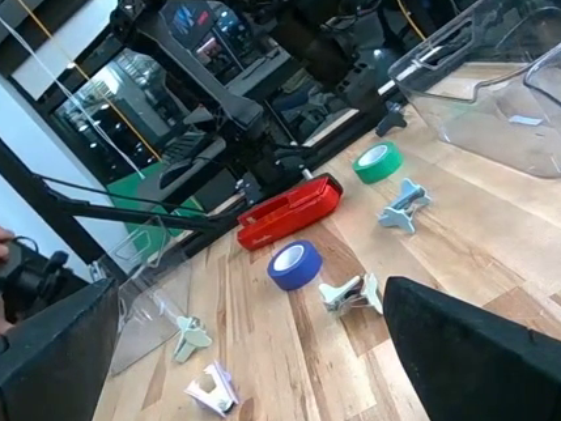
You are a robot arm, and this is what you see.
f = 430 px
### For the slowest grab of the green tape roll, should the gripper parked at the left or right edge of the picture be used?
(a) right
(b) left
(b)

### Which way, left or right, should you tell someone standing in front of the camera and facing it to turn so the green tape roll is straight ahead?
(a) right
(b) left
(b)

